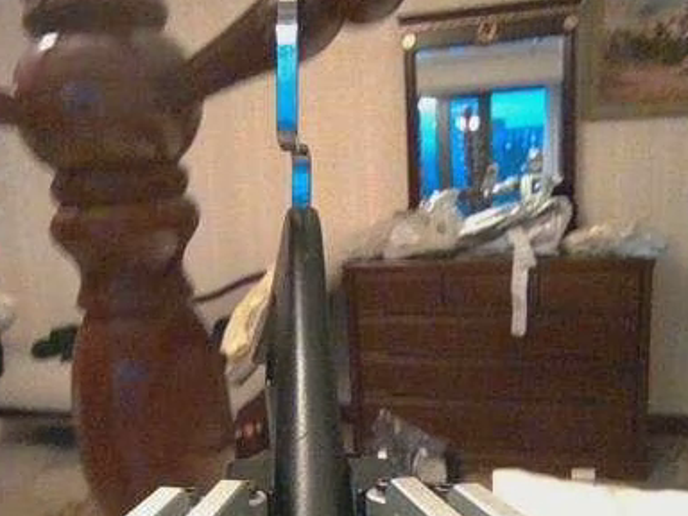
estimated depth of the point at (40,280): 3.8 m
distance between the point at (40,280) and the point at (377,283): 2.0 m
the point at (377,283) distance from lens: 2.9 m
